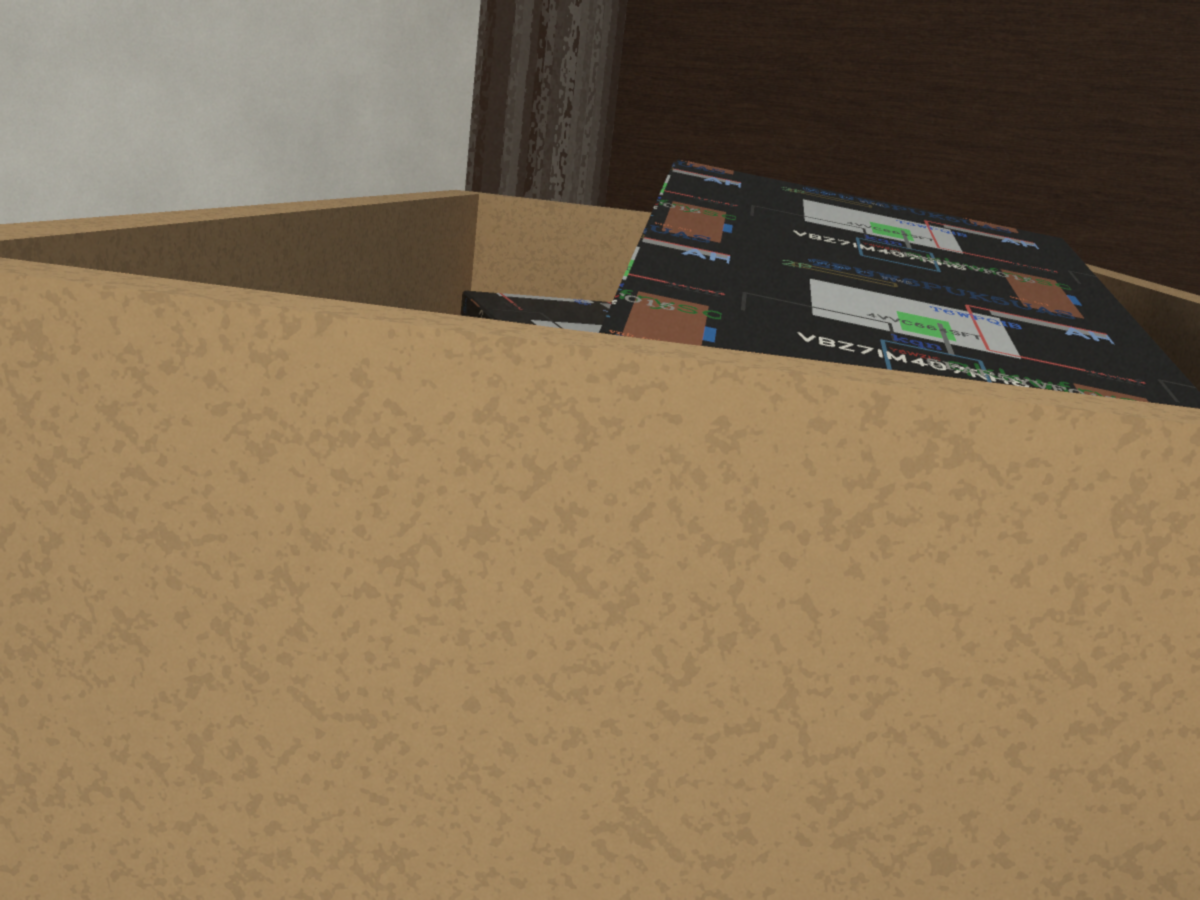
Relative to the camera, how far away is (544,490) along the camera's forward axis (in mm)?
149

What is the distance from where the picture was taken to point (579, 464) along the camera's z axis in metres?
0.147

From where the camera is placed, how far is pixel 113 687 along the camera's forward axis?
0.161 metres

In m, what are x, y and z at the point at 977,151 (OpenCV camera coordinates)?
(1.011, -0.799, 3.305)

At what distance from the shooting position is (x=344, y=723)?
0.520ft

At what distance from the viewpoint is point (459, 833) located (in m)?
0.160

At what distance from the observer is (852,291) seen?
292 mm

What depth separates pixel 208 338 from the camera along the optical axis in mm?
149

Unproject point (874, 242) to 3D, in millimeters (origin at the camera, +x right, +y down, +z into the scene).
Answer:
(76, -58, 343)

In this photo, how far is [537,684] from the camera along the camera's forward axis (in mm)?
154

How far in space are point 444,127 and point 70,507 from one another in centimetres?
59.8

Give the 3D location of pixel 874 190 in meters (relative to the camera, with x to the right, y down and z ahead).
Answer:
(0.770, -0.728, 3.462)

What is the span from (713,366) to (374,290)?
250mm

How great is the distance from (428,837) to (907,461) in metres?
0.078

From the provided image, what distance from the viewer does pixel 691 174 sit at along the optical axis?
38.4 cm

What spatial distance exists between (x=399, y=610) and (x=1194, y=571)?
94mm

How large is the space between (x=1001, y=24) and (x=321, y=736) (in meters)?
3.451

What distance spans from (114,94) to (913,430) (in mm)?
519
